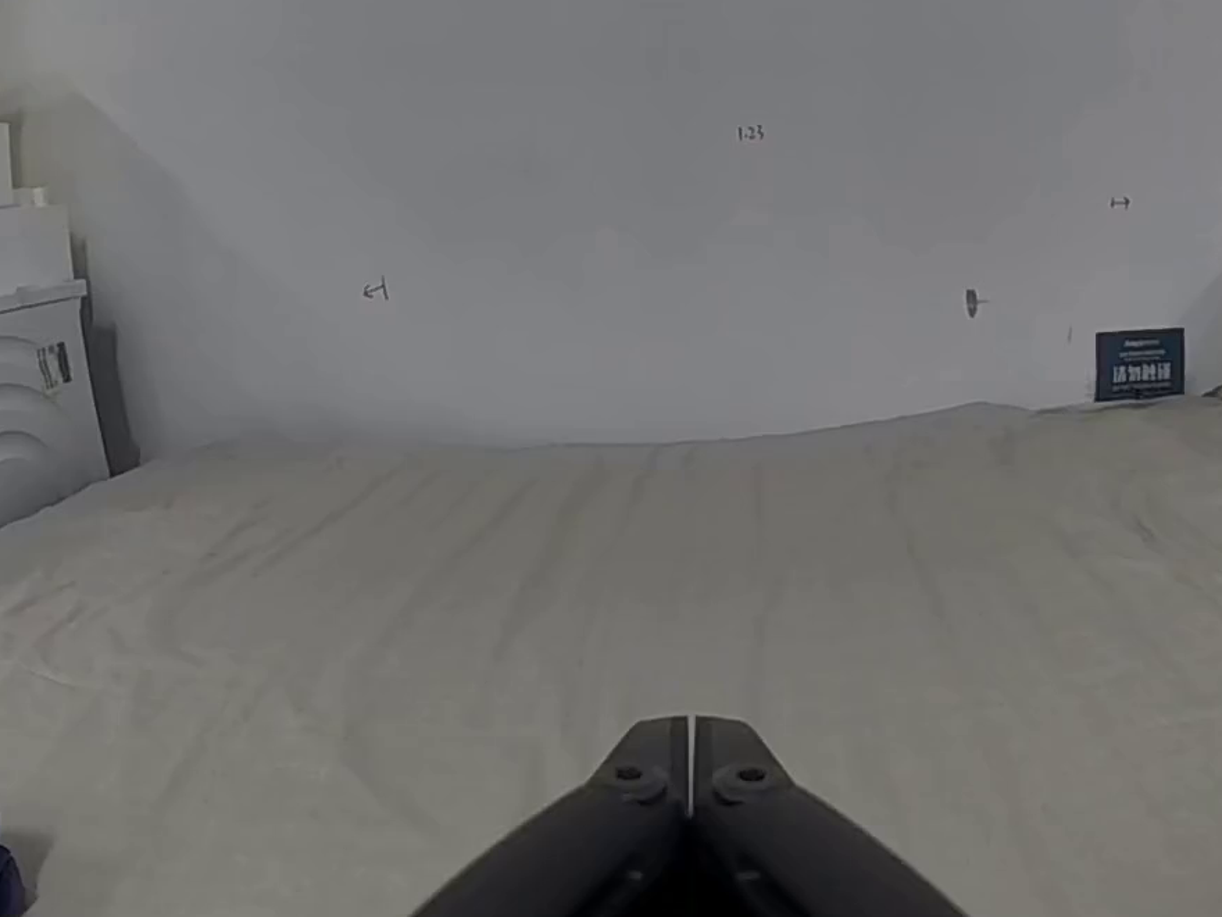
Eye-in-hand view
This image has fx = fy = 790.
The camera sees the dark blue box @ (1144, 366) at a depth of 1.197m.
